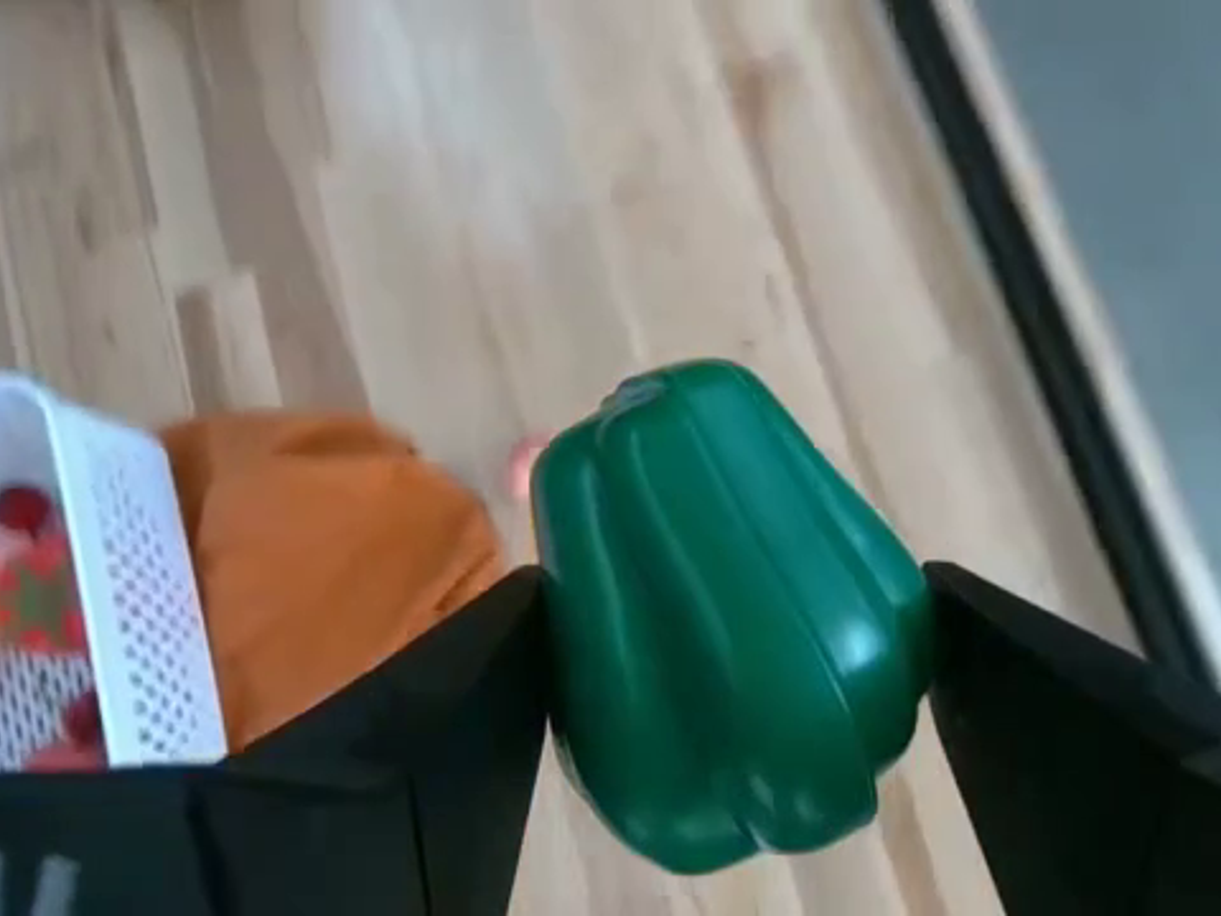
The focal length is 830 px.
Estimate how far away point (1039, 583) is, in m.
0.391
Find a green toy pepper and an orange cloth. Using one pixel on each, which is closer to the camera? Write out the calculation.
Green toy pepper: at (738, 594), depth ≈ 8.5 cm
Orange cloth: at (342, 538), depth ≈ 38.7 cm
Compare the depths: 8.5 < 38.7
Closer to the camera: green toy pepper
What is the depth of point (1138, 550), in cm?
38.2
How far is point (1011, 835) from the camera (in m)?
0.081
